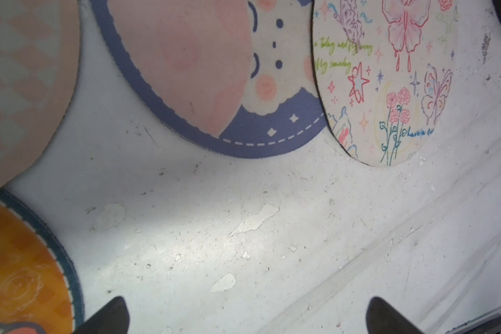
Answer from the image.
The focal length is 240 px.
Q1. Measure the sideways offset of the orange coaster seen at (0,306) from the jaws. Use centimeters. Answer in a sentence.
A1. The side offset from the fingertips to the orange coaster seen at (0,306) works out to 12.0 centimeters to the left.

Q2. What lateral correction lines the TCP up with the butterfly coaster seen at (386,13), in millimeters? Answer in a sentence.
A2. Centering the tool tip on the butterfly coaster seen at (386,13) calls for a sideways translation of 106 millimeters to the right.

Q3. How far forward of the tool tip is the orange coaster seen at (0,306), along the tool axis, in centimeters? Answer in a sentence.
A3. The gripper's remaining advance to be level with the orange coaster seen at (0,306) is 1.3 centimeters.

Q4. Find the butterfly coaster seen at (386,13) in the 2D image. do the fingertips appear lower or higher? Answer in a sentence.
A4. The fingertips are lower in the 2D image.

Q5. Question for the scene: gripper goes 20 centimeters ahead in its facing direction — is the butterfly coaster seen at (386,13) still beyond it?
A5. no

